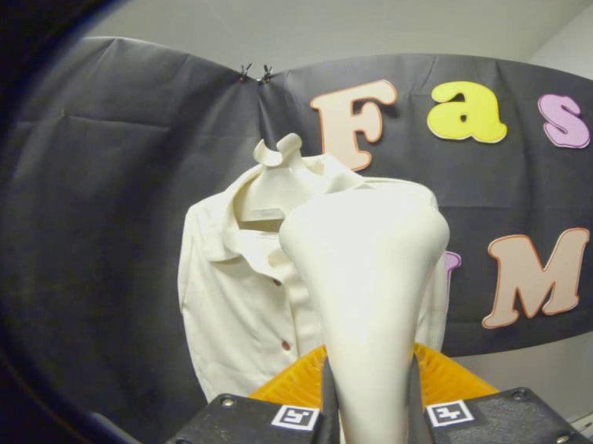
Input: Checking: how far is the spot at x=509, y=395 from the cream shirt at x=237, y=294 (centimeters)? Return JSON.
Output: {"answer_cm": 30.8}
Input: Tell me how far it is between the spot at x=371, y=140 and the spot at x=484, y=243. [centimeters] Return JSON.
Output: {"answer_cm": 44.9}
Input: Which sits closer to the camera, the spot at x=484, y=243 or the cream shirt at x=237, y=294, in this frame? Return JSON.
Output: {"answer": "cream shirt at x=237, y=294"}
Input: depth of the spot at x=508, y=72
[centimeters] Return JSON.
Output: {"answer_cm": 44.4}
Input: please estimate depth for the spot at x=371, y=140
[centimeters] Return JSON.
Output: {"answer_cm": 65.3}
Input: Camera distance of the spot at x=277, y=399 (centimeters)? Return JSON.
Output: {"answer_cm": 7.6}
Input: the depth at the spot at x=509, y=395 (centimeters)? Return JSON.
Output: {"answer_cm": 4.0}
